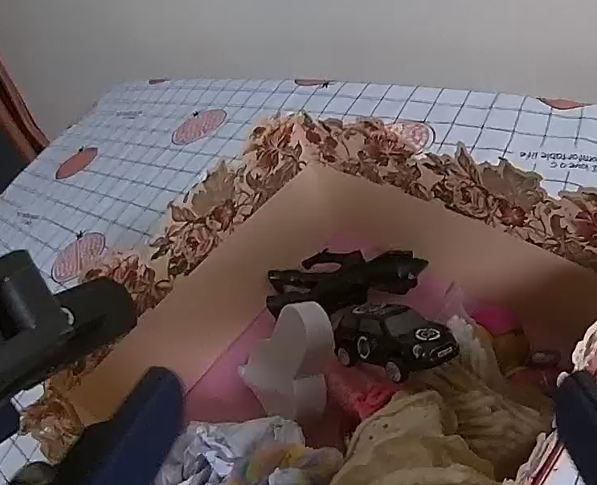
As for the point at x=301, y=482 and the point at x=357, y=17, the farther away is the point at x=357, y=17.
Of the point at x=364, y=470 and the point at x=309, y=223, the lower depth value goes to the point at x=364, y=470.
In this photo, of the point at x=175, y=271 and the point at x=381, y=97, the one closer to the camera is the point at x=175, y=271.
Relative to the camera, the point at x=546, y=128 sits at a depth of 40.0 centimetres.
The distance of the point at x=546, y=128 from the point at x=301, y=482 is about 37.3 centimetres.
